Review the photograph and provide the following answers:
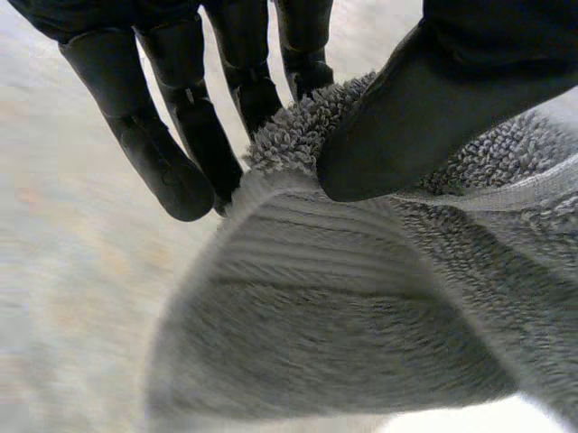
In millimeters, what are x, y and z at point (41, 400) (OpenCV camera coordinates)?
(-331, 243, 470)

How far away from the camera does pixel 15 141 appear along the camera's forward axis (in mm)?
528

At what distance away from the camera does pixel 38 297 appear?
1.616 ft

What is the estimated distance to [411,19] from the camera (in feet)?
2.185

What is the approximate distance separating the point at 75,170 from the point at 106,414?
0.353 metres

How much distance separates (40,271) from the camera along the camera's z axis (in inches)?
19.65

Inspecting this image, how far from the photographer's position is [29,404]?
468 mm

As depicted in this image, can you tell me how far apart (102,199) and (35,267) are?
13.0cm

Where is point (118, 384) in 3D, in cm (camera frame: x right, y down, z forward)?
(-23.7, 22.9, 48.6)

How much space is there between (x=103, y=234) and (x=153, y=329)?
158 millimetres

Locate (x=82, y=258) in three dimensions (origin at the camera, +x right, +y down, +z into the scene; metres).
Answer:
(-0.300, 0.057, 0.510)

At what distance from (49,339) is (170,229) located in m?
0.220

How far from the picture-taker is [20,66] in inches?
21.74

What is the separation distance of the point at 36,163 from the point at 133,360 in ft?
1.068

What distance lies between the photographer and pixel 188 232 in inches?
21.15

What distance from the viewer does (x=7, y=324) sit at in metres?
0.482

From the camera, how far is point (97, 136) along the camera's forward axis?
1.788 feet

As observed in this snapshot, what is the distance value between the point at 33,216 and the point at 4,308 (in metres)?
0.131

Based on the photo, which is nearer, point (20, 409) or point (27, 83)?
point (20, 409)
